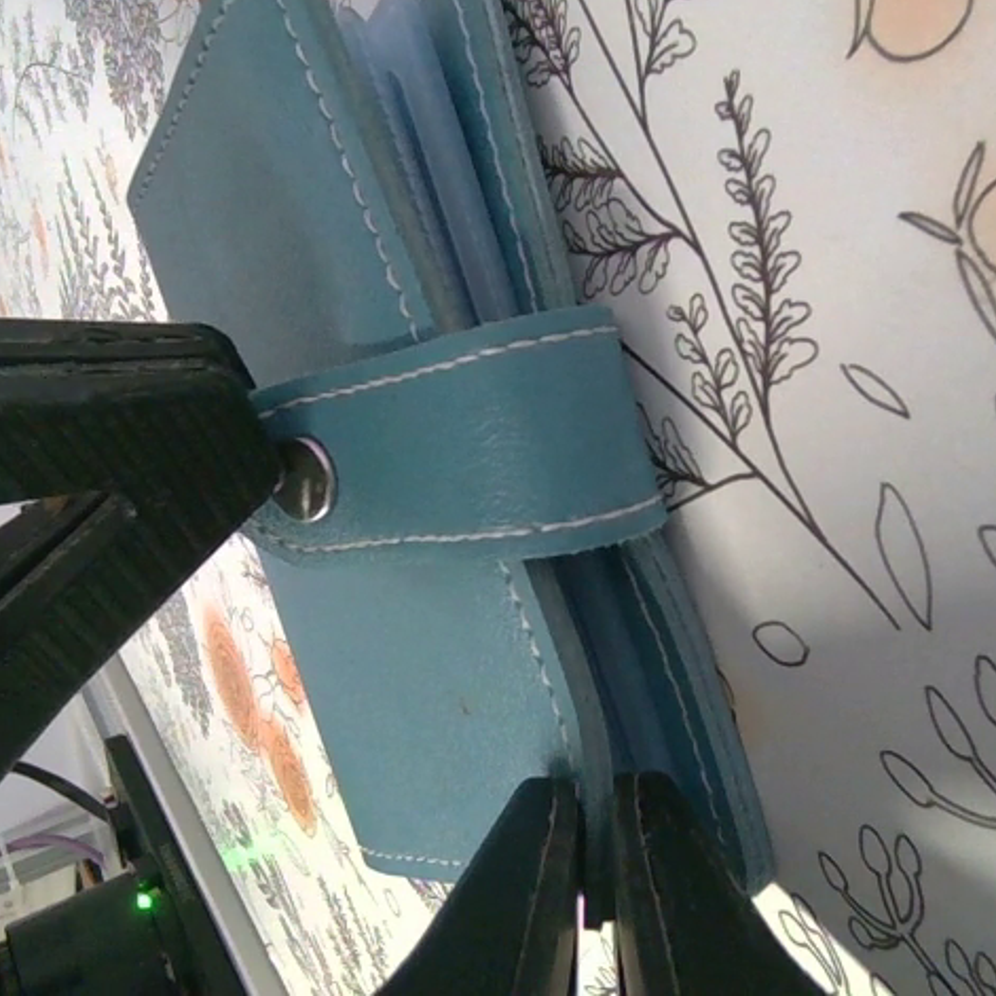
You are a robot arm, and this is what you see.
Relative to my gripper, is the card holder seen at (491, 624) on the left or the right?
=> Left.
wrist camera: gripper needs up or down to point at the card holder?
=> Up.
